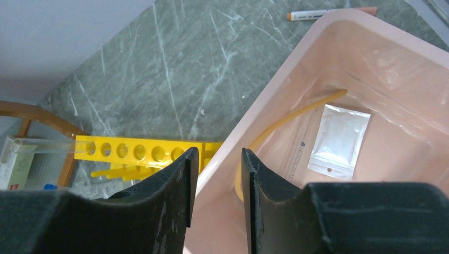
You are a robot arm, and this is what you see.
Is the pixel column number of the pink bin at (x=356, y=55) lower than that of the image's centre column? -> No
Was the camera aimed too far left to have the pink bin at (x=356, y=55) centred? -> Yes
